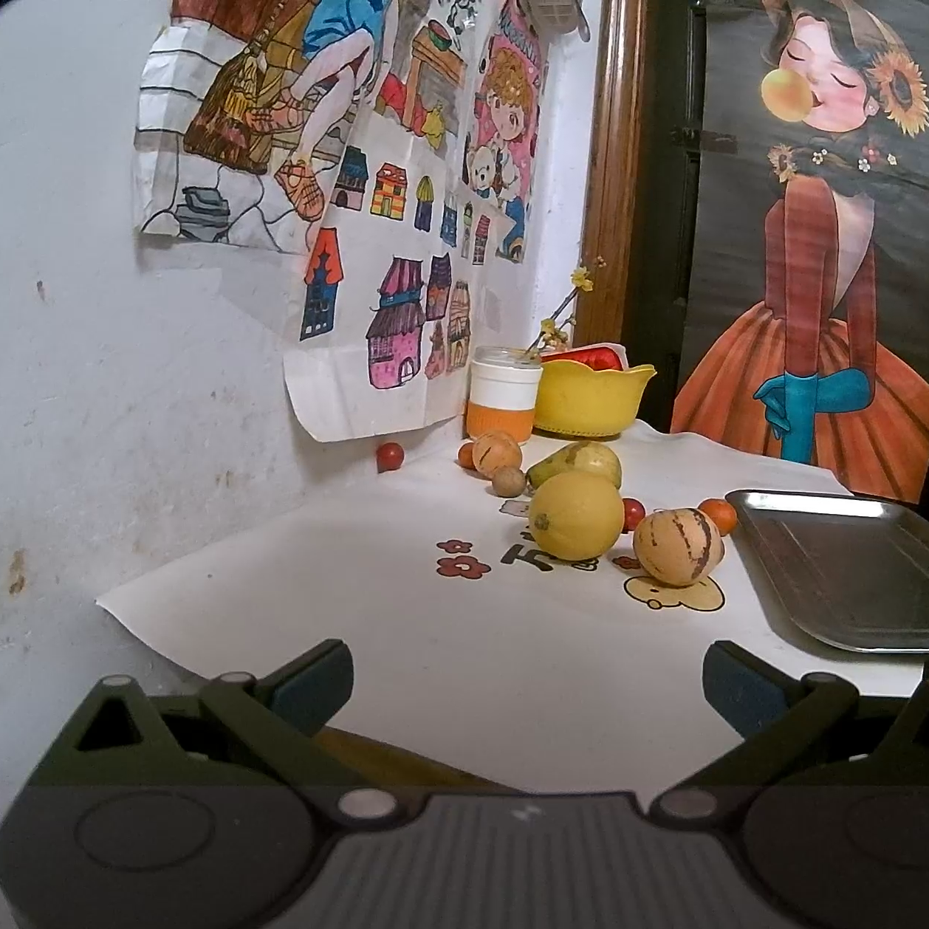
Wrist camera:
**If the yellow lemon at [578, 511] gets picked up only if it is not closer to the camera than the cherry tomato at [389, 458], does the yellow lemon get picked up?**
no

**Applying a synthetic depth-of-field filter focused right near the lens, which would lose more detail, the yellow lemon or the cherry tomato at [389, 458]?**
the cherry tomato

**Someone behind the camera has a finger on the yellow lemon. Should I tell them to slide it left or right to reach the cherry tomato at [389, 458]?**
left

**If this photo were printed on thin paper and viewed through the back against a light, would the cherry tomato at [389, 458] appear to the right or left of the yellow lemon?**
right

